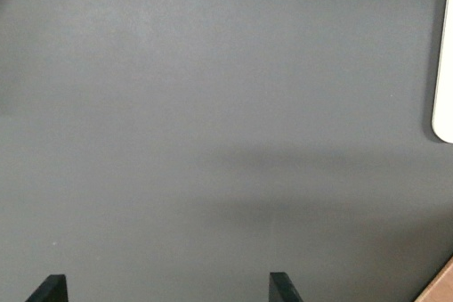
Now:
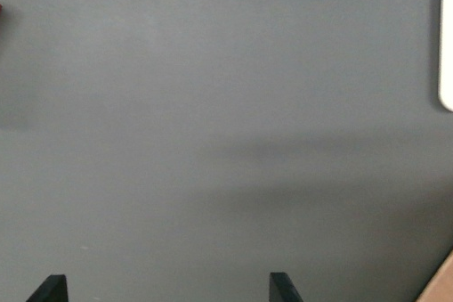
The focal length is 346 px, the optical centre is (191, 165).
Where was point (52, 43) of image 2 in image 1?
[39, 27]
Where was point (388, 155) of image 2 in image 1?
[375, 180]
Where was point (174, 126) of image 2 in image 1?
[159, 128]
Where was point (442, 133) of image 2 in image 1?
[432, 162]
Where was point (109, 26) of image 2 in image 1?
[100, 16]
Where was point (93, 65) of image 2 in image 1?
[80, 55]
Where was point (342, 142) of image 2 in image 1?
[329, 162]
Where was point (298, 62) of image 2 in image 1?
[292, 75]
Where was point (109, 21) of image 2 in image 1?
[101, 12]
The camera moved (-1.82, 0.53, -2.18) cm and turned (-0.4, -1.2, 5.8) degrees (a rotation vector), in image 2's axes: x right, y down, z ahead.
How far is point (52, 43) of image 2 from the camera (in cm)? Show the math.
Same point in image 1: (39, 27)
Lens distortion: small
Without the rotation = (39, 27) rotated by (0.4, 1.2, -5.8) degrees = (34, 41)
Shift in x = 34 − 52 = -18 px
Pixels from centre = 34 − 191 = -157 px
Depth = (focal length × move right − pixels from centre × move ahead) / shift = (346 × (-1.82) − (-157) × (-2.18)) / (-18) = (-629.72 − 342.26) / (-18) = -971.98 / (-18) = 54.0 cm
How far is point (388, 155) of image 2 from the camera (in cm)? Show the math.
Same point in image 1: (375, 180)
Lens distortion: small
Without the rotation = (375, 180) rotated by (0.4, 1.2, -5.8) degrees = (385, 158)
Shift in x = 385 − 388 = -3 px, too small to triangulate
Depth by eye ≈ 55.1 cm
